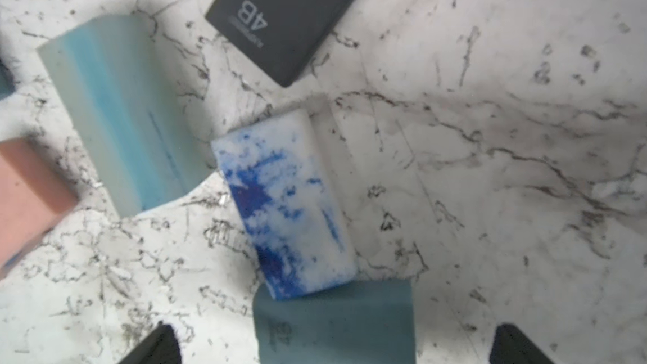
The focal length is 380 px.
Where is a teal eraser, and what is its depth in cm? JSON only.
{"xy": [343, 333], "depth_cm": 10.5}
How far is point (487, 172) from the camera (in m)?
0.10
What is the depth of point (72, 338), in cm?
12.7
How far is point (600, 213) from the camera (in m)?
0.10
